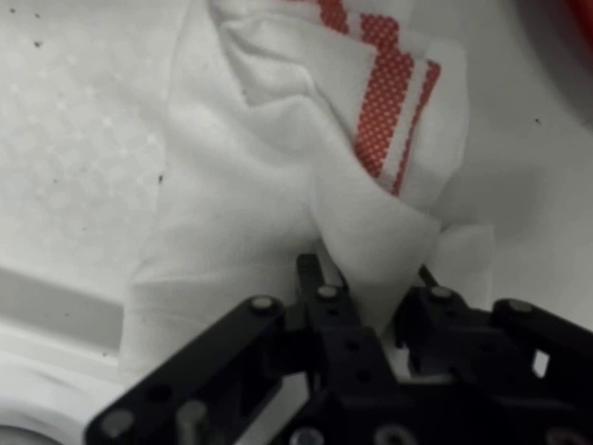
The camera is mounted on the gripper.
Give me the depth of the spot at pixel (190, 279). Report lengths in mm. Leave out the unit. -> 162
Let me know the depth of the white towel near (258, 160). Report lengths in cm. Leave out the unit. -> 15.1
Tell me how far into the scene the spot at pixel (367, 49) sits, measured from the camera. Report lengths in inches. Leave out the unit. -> 5.7
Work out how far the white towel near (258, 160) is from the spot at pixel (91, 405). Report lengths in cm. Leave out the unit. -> 14.0
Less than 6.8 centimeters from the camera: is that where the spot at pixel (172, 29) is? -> No.
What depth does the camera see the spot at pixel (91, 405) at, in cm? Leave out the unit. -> 20.0
